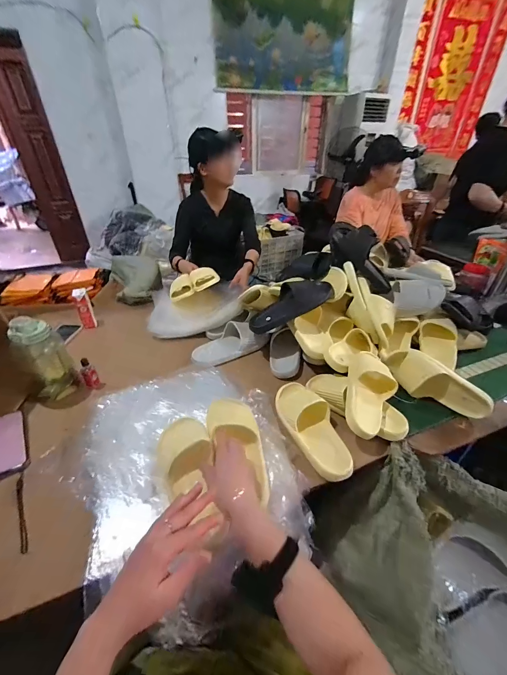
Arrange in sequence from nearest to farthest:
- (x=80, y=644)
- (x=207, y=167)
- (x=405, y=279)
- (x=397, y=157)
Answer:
1. (x=80, y=644)
2. (x=405, y=279)
3. (x=207, y=167)
4. (x=397, y=157)

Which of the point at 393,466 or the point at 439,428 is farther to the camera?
the point at 439,428

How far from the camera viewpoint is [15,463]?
1.863 feet

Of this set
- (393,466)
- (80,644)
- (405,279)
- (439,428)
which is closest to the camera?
(80,644)

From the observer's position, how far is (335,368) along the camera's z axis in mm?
742

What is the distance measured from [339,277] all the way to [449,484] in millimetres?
606

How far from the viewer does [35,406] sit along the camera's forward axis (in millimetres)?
694

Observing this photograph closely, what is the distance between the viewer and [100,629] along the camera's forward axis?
294mm

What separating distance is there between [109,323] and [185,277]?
0.351 m

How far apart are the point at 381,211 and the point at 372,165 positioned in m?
0.282

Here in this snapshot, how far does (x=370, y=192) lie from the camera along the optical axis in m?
1.652

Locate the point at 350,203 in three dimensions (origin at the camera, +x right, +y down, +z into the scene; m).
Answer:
(0.578, -0.799, 1.647)

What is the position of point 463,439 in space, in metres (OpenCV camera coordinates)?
(0.498, 0.242, 0.654)

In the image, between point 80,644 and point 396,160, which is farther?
point 396,160

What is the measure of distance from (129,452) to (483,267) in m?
1.610

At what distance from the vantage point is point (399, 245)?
3.769 ft

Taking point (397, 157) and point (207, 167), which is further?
point (397, 157)

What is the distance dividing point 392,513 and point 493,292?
1200 millimetres

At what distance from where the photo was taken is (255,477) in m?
0.506

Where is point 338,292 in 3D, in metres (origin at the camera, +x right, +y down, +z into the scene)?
(0.264, -0.141, 0.858)

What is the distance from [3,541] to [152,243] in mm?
2558

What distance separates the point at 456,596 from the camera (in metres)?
0.538

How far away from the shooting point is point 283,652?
1.327 ft
